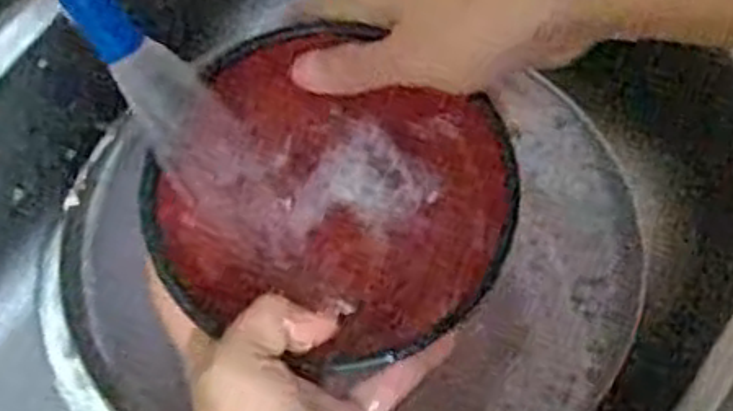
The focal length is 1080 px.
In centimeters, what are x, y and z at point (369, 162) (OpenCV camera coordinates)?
(0.1, -1.8, 45.2)

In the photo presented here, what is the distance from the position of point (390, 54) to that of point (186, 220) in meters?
0.108

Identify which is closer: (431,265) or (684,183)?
(431,265)

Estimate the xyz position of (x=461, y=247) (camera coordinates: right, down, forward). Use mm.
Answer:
(39, 17, 442)

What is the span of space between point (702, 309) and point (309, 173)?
207mm

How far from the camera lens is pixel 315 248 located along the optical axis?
44.7 centimetres

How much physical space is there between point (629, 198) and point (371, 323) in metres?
0.168

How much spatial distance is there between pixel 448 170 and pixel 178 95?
120 mm

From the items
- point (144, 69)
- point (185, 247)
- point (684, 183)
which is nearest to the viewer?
point (144, 69)

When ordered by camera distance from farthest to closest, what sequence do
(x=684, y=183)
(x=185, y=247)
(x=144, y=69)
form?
(x=684, y=183), (x=185, y=247), (x=144, y=69)

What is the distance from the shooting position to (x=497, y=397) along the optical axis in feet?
1.708

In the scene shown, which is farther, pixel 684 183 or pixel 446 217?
pixel 684 183

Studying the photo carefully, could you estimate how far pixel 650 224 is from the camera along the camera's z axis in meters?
0.529

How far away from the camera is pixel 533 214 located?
1.784 ft

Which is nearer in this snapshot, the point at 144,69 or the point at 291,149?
the point at 144,69

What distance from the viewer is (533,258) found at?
54.0cm

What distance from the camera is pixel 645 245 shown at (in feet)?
1.733

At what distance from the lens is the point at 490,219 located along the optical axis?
442 millimetres

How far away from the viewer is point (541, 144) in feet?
1.833

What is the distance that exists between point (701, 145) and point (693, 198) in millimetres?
26

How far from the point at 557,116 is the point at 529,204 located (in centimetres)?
4.9

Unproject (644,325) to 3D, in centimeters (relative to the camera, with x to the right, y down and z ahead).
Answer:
(13.6, 5.9, 52.1)

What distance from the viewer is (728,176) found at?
518 mm
